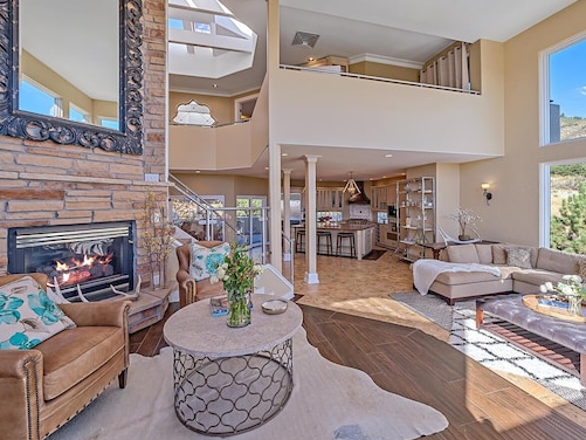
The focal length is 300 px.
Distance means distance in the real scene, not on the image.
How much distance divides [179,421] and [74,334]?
3.18ft

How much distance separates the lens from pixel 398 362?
9.37ft

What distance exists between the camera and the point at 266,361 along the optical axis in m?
2.79

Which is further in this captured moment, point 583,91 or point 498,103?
point 498,103

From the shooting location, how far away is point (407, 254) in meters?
8.08

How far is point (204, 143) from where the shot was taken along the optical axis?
7772mm

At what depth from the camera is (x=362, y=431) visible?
195 cm

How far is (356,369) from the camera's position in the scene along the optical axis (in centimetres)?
272

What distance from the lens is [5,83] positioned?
279cm

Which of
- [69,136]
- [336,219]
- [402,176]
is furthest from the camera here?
[336,219]

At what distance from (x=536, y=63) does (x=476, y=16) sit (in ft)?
4.67

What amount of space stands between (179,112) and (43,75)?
540 cm

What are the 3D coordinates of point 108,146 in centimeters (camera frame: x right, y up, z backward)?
(-214, 85, -358)

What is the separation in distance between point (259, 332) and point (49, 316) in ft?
5.00

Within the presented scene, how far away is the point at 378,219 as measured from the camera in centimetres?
1075

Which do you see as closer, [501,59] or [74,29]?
[74,29]

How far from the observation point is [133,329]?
358 centimetres

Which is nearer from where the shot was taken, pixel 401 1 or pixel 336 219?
pixel 401 1

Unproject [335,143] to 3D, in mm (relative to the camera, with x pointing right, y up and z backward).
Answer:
(745, 1336, -5210)

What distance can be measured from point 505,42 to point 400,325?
6.23m

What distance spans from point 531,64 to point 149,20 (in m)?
6.58

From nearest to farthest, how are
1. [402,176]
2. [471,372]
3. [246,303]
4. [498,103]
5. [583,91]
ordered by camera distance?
[246,303], [471,372], [583,91], [498,103], [402,176]

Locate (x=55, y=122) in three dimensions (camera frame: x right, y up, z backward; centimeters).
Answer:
(-242, 100, -316)
